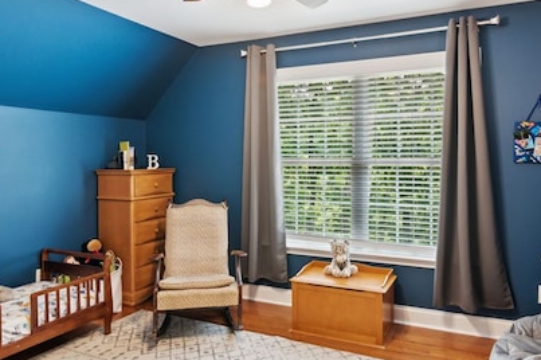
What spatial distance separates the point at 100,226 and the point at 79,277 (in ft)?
2.57

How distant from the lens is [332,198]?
392 centimetres

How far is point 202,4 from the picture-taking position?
10.4 ft

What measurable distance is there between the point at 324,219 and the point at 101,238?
222cm

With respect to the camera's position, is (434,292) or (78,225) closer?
(434,292)

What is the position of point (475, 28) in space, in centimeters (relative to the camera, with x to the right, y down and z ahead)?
(153, -113, 305)

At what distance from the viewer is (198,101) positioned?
176 inches

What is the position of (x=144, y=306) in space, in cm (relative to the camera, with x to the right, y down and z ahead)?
(-117, 118, 405)

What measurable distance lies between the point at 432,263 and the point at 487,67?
1.60 metres

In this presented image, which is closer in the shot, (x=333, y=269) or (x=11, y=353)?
(x=11, y=353)

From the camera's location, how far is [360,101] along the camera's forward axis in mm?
3725

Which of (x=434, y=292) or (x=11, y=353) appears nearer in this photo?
(x=11, y=353)

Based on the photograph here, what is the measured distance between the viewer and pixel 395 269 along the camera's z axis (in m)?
3.58

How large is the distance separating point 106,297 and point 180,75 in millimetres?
2356

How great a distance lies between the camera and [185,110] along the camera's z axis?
455 cm

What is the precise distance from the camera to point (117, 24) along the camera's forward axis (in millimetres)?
3521

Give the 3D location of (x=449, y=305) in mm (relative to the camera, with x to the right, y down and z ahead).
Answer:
(1413, 987, 3332)

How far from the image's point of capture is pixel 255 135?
396cm

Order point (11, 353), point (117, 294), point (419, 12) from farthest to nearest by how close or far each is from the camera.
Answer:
point (117, 294)
point (419, 12)
point (11, 353)

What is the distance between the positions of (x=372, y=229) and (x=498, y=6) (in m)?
2.04

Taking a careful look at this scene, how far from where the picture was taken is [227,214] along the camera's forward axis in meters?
4.06

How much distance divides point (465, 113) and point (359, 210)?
48.8 inches

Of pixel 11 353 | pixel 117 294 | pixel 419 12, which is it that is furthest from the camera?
pixel 117 294
